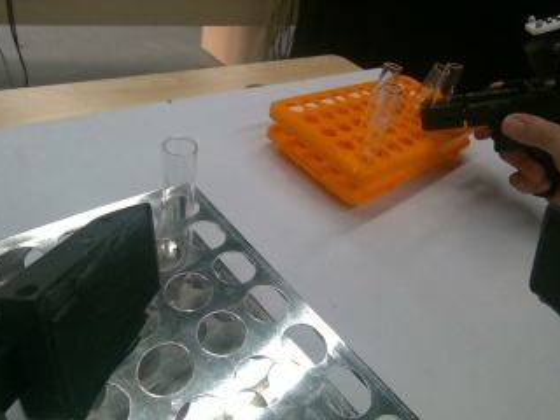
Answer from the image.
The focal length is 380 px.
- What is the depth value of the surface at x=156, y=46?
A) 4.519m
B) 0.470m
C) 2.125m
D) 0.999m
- C) 2.125m
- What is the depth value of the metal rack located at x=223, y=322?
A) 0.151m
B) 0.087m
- A) 0.151m
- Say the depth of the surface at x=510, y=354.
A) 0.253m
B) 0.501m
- A) 0.253m
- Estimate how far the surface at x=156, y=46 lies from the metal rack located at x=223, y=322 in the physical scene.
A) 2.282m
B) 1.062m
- A) 2.282m
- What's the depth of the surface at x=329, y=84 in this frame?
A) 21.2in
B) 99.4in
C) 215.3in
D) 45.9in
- A) 21.2in
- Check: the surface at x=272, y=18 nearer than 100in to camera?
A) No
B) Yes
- B) Yes
